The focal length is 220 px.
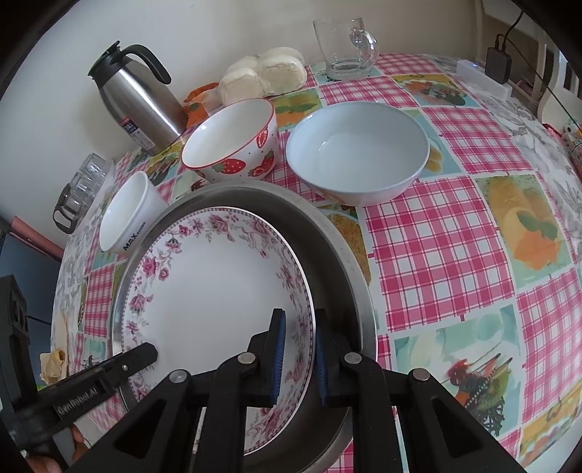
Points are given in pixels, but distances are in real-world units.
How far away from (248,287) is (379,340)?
0.102 m

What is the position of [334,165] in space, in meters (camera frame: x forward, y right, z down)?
(0.183, 0.035, -0.080)

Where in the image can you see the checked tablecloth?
(454, 237)

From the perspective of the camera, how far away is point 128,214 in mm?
270

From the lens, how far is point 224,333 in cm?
14.9

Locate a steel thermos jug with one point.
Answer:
(138,95)

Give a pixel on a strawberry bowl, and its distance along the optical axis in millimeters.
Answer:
[232, 142], 257 millimeters

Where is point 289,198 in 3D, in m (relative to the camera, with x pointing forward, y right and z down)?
(0.132, -0.003, -0.035)

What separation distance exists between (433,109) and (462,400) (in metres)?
0.327

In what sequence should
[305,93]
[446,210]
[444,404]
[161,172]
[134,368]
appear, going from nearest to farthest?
[444,404] → [134,368] → [446,210] → [305,93] → [161,172]

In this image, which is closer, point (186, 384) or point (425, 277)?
point (186, 384)

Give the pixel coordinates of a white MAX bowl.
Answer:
(127, 215)

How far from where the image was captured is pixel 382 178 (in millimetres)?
165

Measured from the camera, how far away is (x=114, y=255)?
29.5 centimetres

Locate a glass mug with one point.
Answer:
(346, 47)

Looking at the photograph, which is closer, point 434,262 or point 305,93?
point 434,262

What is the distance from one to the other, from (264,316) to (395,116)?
0.197 metres

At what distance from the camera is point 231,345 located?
5.67 inches

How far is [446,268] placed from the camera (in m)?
0.148

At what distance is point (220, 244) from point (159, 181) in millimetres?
269

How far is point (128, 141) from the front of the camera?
0.473 meters

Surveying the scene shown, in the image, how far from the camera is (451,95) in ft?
0.688

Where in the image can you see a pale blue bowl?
(358, 149)
